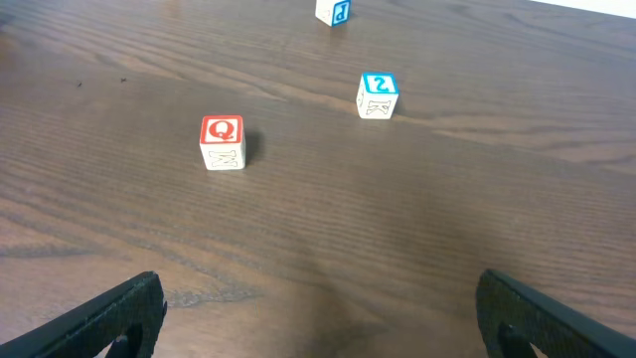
1. How wide do my fingers need to spread to hold the cube at <222, 142>?
3.2 cm
